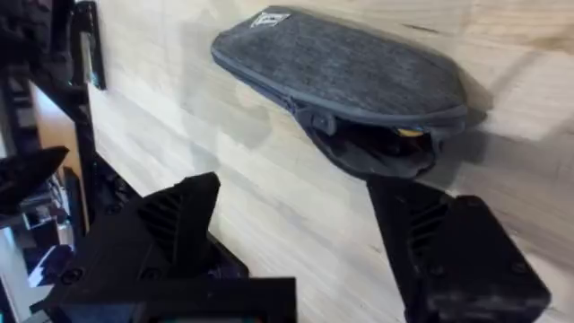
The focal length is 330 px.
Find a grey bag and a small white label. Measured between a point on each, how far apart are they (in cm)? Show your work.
Grey bag: pixel (369, 91), depth ≈ 21.4 cm
Small white label: pixel (270, 19), depth ≈ 29.4 cm
Gap in the image plane ≈ 10.7 cm
Depth gap = 29.4 - 21.4 = 8.0 cm
Total distance = √(gap in the image plane² + depth gap²) = √(10.7² + 8.0²) = 13.4 cm
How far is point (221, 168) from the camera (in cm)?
49.7
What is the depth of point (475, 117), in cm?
24.3
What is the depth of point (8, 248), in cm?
209.6
